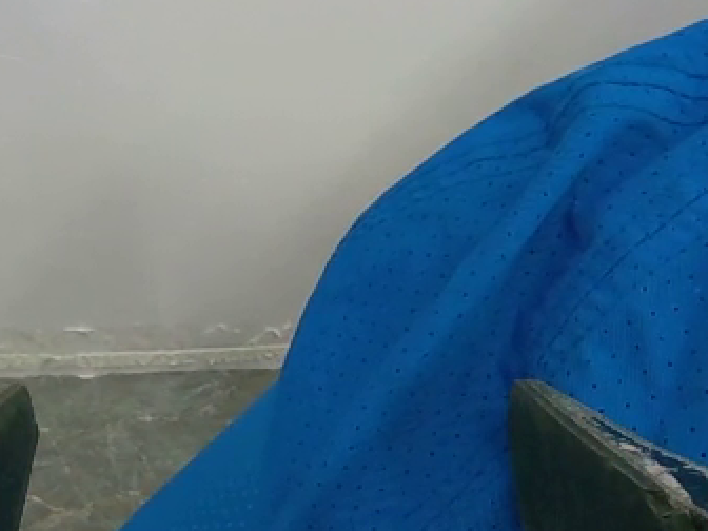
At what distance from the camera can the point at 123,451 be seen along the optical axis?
0.414 metres

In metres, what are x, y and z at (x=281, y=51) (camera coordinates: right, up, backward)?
(-0.035, 0.102, -0.396)

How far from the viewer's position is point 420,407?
16.3 centimetres

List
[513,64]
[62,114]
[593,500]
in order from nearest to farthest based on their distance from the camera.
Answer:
[593,500] < [62,114] < [513,64]

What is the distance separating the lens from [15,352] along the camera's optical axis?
0.429 m

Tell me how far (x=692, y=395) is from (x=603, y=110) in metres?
0.062

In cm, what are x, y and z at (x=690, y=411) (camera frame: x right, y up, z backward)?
(5.6, -2.5, -14.3)

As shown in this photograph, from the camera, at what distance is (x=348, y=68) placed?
0.416 metres

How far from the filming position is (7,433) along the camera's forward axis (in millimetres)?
127

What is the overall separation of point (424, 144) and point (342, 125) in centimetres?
5.5

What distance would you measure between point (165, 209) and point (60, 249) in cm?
5.7

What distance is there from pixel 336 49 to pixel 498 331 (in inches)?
10.73

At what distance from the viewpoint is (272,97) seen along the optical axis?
0.408m

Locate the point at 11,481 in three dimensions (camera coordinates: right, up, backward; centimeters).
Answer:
(-5.6, -3.5, -12.9)

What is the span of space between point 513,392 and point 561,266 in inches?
1.24

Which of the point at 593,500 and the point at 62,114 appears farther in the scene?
the point at 62,114

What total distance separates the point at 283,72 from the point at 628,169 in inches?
10.23

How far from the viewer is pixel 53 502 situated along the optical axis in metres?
0.375

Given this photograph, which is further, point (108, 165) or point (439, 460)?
point (108, 165)

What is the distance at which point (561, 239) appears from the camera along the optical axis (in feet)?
0.553

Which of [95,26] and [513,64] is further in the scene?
[513,64]

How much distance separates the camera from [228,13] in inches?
14.77

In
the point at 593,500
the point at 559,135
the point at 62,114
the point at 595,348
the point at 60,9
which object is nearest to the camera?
the point at 593,500
